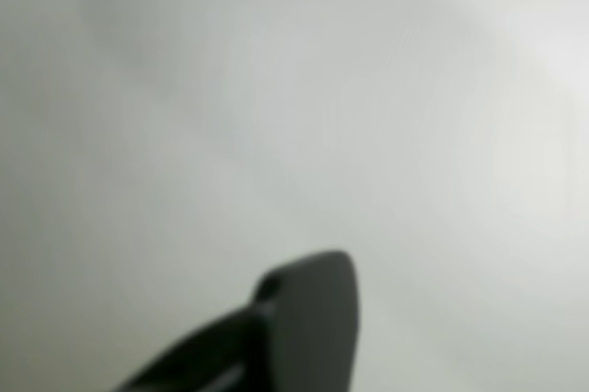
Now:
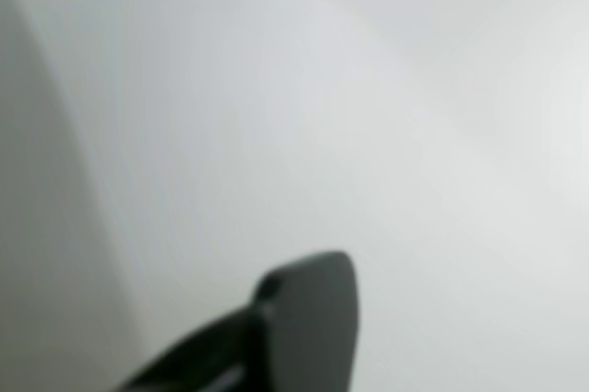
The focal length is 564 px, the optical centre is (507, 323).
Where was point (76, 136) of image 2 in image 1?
out of view
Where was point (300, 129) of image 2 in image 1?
[180, 277]
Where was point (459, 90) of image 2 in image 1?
[335, 223]
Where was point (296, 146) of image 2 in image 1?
[177, 294]
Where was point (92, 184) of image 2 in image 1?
out of view
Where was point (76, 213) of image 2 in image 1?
out of view
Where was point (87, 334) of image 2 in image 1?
out of view
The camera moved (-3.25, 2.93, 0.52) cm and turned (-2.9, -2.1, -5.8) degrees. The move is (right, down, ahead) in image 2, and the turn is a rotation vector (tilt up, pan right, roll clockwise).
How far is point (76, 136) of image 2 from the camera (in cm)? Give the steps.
Same point in image 1: out of view, so can't triangulate
Depth by eye ≈ 19.0 cm
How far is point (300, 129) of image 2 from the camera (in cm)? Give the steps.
Same point in image 1: (180, 277)
Lens distortion: small
Corrected for the turn = (180, 277) rotated by (2.9, 2.1, 5.8) degrees = (213, 218)
Disparity in y = 218 - 129 = 89 px
Pixels from centre = 218 - 323 = -105 px
Depth = (focal length × move down - pixels from centre × move ahead) / disparity = (564 × 2.93 - (-105) × 0.52) / 89 = (1652.52 - (-54.6)) / 89 = 1707.12 / 89 = 19.2 cm
